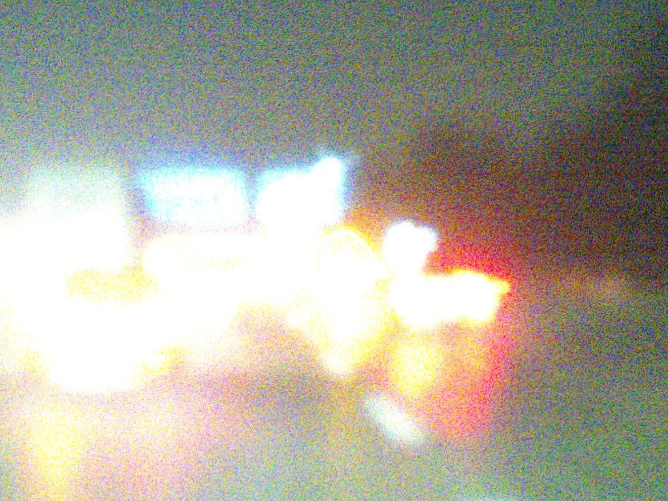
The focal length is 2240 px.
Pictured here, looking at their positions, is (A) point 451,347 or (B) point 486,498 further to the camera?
(A) point 451,347

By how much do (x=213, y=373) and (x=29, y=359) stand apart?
1826 mm

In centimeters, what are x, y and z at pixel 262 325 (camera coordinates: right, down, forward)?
(-146, 152, 4553)

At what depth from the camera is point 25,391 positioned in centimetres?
2177

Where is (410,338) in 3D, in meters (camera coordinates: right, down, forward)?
(1.45, 1.64, 42.44)

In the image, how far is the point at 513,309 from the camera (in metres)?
42.4

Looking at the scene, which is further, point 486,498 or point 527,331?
point 527,331

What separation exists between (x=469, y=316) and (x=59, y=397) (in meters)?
21.2

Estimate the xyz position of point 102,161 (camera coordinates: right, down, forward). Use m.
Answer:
(-5.90, -2.26, 56.84)

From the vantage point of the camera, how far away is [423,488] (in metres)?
15.2

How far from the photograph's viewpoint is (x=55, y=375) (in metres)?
21.9

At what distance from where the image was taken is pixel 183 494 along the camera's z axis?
1481 centimetres

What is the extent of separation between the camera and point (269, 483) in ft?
50.8

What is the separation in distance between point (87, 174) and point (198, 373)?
3525 cm

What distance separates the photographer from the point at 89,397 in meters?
21.8

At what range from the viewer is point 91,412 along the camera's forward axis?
858 inches

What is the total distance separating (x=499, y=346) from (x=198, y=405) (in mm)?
20959

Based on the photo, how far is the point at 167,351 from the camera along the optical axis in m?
21.9

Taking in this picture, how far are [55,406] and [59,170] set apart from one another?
35.3m

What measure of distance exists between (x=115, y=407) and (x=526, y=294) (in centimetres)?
2141
